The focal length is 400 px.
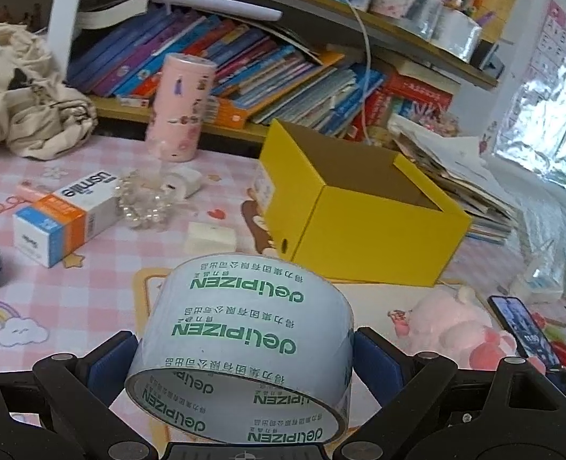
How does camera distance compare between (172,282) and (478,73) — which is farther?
(478,73)

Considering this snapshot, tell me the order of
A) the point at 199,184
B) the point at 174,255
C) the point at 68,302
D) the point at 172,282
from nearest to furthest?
the point at 172,282
the point at 68,302
the point at 174,255
the point at 199,184

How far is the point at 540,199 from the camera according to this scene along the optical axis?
4.375ft

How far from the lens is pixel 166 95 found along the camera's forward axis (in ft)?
1.828

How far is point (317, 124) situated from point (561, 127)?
4.458 ft

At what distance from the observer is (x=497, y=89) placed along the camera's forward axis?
0.842m

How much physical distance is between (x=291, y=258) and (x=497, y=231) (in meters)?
0.593

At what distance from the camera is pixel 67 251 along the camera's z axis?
351mm

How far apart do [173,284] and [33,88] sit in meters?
0.523

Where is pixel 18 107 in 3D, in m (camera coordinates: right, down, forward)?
(-0.363, -0.174, 0.446)

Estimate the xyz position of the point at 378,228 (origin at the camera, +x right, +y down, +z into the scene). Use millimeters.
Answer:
(111, -2, 455)

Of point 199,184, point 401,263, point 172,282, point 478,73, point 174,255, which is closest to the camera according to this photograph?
point 172,282

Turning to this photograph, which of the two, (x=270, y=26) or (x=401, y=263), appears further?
(x=270, y=26)

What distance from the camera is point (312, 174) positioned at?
1.407ft

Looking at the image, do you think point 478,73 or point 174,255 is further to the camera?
point 478,73

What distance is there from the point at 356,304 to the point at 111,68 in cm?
57.4

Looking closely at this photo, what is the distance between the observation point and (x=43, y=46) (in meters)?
0.488

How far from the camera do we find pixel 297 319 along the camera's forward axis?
11.6cm

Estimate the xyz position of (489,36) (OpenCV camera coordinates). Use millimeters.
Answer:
(508, -464, 788)

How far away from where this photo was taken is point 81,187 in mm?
394

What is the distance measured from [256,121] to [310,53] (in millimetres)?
187

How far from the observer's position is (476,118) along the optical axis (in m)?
0.899

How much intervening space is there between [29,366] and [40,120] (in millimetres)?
380
